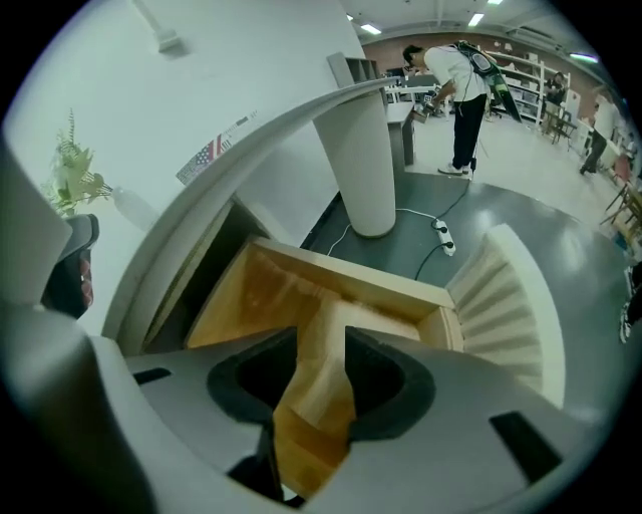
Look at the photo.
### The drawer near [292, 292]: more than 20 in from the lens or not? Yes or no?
no

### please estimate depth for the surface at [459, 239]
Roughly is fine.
The surface at [459, 239] sits about 66 cm away.

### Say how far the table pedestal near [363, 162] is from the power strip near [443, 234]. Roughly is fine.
It comes to 58 cm.

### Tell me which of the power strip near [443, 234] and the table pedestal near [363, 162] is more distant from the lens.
My answer is the power strip.

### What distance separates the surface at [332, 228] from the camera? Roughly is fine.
It's 107 cm away.

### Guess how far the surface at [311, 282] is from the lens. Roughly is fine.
I'd estimate 27 cm.

